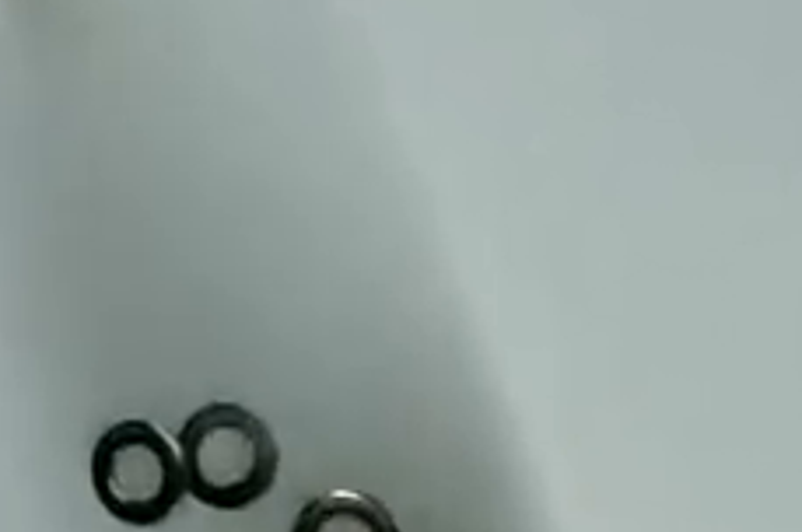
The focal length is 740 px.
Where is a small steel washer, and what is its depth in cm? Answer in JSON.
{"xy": [218, 418], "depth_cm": 13.1}
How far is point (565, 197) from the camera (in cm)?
14.1
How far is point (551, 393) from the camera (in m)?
0.136
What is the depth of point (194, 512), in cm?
12.9
